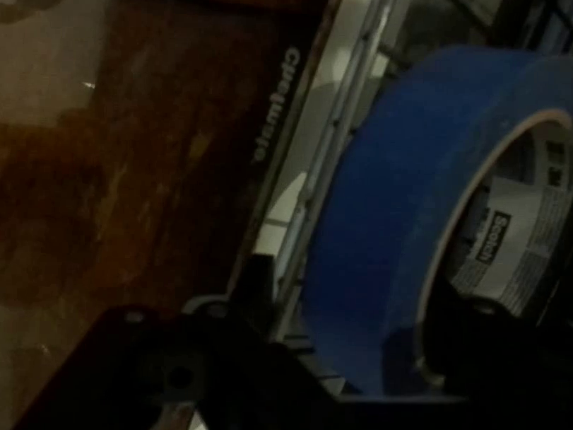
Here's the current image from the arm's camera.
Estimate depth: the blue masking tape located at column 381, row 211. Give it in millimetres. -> Roughly 129 millimetres from the viewpoint.
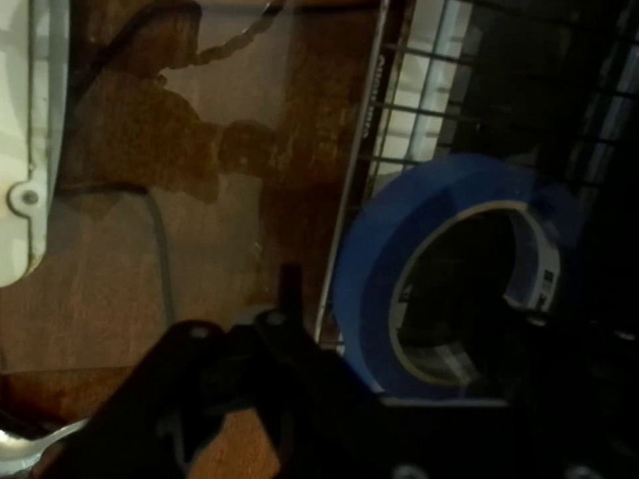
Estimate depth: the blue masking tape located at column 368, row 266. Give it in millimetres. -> Roughly 185 millimetres from the viewpoint.
